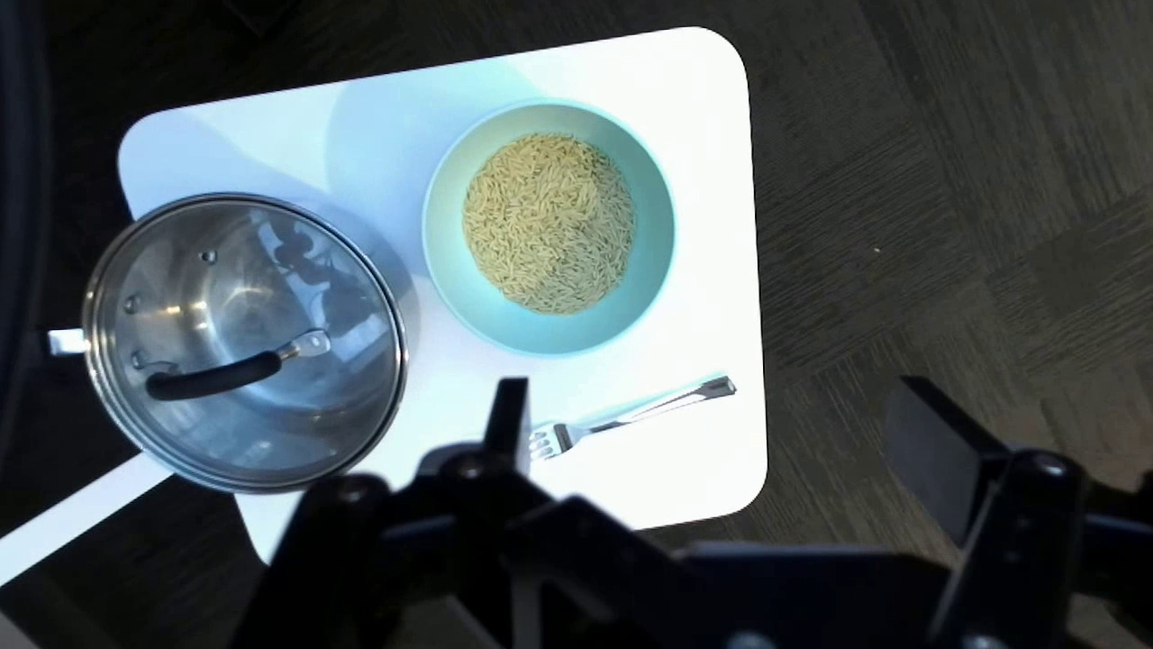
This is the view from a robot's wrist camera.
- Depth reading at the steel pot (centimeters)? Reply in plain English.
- Maybe 39.2 centimeters.
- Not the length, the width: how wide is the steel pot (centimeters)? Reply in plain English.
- Something like 16.8 centimeters.
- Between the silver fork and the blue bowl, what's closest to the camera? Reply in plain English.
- The blue bowl, it seems.
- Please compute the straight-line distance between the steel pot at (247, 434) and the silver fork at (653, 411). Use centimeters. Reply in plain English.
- They're about 26.9 centimeters apart.
